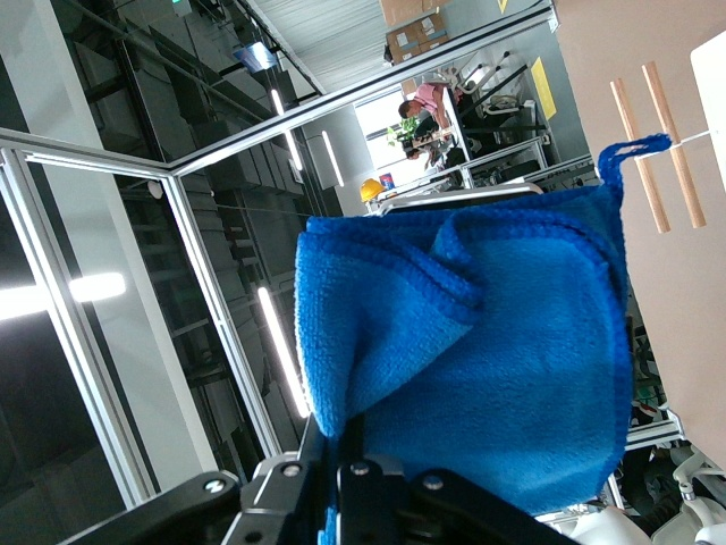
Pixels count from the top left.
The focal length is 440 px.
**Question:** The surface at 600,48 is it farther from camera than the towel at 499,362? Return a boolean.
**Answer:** True

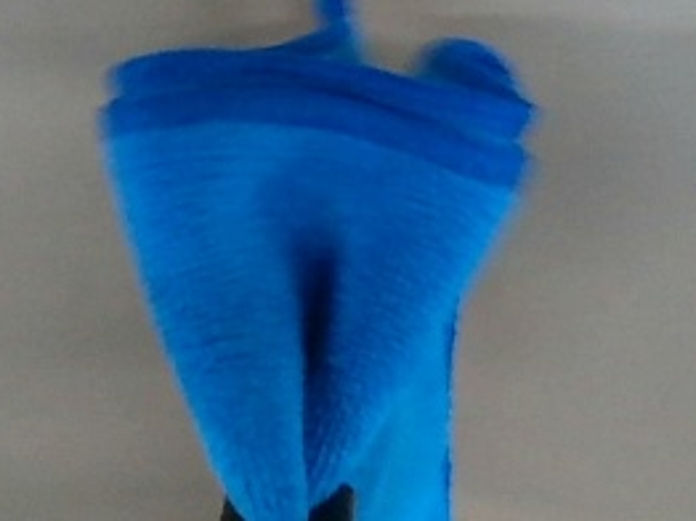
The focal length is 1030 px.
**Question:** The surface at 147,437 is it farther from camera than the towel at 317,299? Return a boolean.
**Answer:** True

